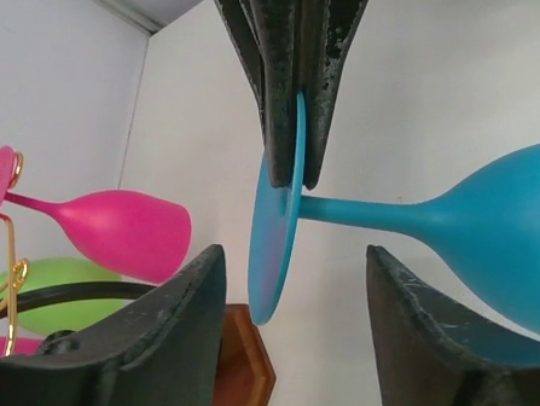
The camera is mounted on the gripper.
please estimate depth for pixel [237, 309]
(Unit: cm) 50.9
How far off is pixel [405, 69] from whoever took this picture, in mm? 463
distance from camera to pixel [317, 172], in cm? 13.7
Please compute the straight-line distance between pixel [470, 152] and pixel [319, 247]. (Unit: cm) 17.1
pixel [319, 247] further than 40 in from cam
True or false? False.
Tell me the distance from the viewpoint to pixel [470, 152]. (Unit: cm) 38.7
